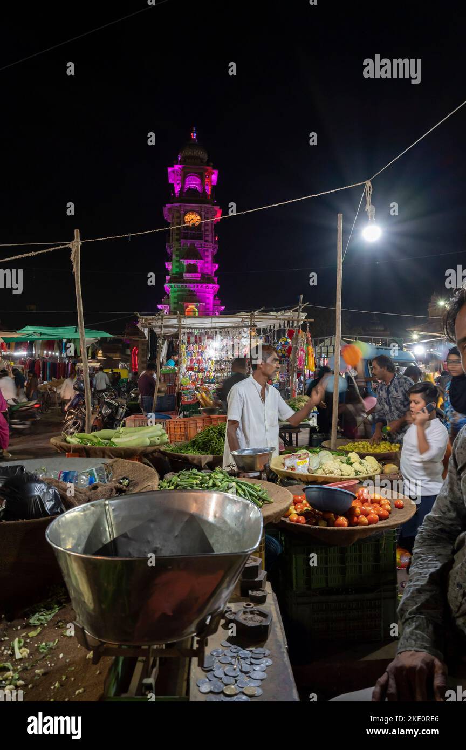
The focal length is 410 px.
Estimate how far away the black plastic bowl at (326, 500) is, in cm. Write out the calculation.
Edge pixels: (303, 490), (354, 500)
Physical size: about 38.6 cm
Size in the image = sqrt((354 - 303)^2 + (500 - 490)^2) = 52 px
Depth = focal length * physical size / size in the image = 410 * 38.6 / 52 = 304.3 cm
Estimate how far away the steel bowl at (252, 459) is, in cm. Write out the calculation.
Edge pixels: (231, 455), (273, 452)
Physical size: about 34.9 cm
Size in the image = sqrt((273 - 231)^2 + (455 - 452)^2) = 42 px
Depth = focal length * physical size / size in the image = 410 * 34.9 / 42 = 340.7 cm
